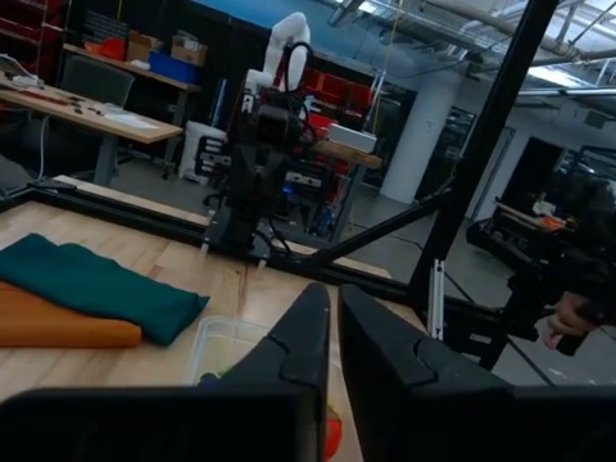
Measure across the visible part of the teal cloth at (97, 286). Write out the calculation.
Actual size ≈ 23.8 cm
Opposite edges: (4, 249), (189, 323)
Size in the image = √((189 - 4)² + (323 - 249)²) = 199 px
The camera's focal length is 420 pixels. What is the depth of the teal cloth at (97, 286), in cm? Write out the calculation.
Distance from the camera = focal length · actual size / size in the image = 420 · 23.8 / 199 = 50.2 cm
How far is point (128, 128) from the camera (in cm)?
212.1
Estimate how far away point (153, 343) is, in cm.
46.3
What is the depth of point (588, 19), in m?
4.135
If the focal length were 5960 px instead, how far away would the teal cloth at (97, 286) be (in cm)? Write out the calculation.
Distance from the camera = focal length · actual size / size in the image = 5960 · 23.8 / 199 = 712.8 cm
